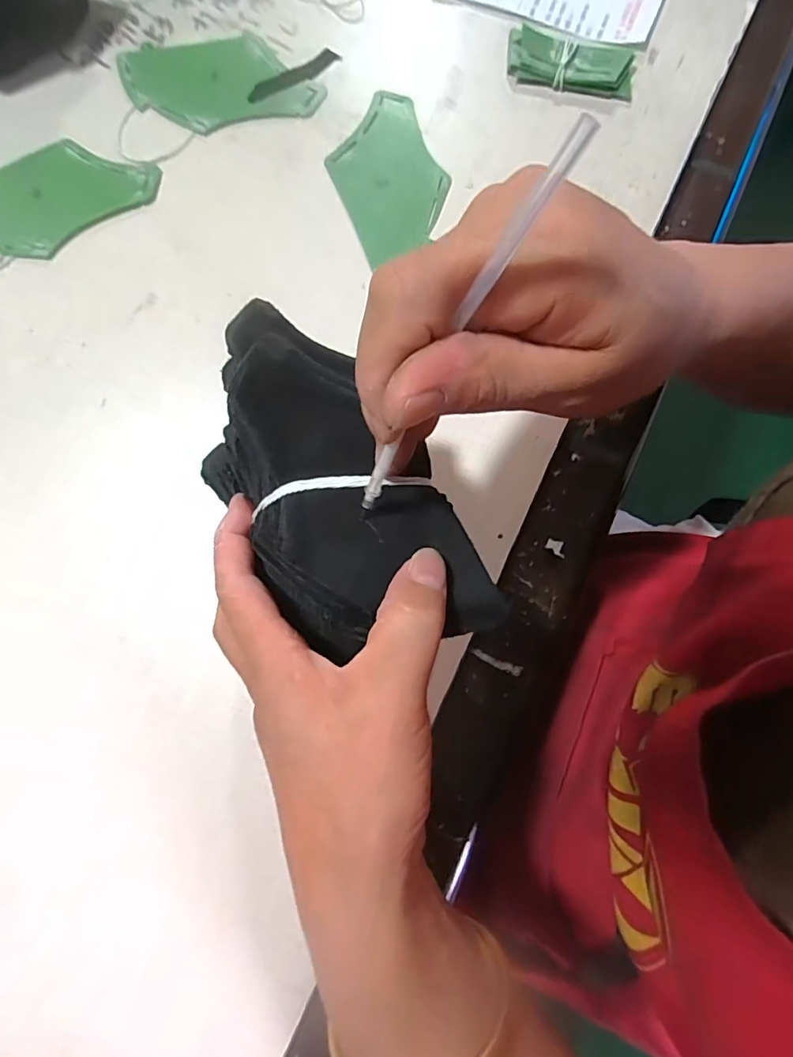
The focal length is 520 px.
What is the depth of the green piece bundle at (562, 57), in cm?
33.3
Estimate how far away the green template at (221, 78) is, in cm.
34.2
